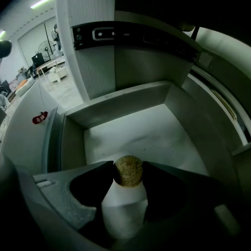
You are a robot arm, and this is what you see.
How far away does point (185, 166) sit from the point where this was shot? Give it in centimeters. That's 10.3 cm.
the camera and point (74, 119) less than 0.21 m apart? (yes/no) Yes
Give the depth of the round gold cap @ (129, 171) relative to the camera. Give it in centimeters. 9.0 cm, roughly.
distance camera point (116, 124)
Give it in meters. I'd estimate 0.154 m.
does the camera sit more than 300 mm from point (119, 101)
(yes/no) No
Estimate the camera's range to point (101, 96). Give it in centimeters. It's about 11.7 cm away.
